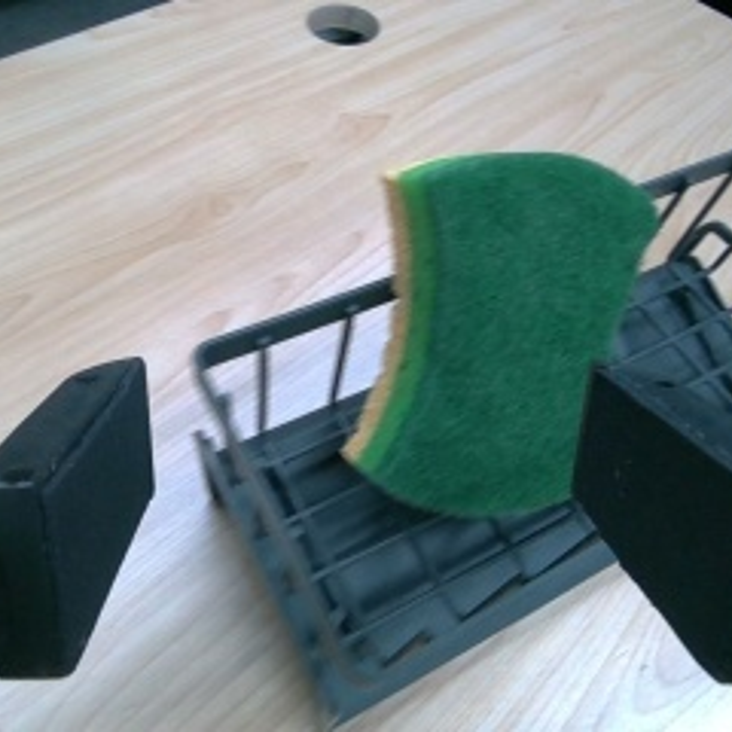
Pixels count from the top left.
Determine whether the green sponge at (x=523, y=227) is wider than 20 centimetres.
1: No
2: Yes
1
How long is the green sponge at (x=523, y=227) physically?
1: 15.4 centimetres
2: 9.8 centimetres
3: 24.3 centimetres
2
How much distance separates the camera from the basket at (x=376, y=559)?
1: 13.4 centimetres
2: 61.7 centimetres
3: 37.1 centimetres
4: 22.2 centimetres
4
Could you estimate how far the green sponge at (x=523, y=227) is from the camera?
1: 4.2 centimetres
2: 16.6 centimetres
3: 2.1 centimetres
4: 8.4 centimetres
2
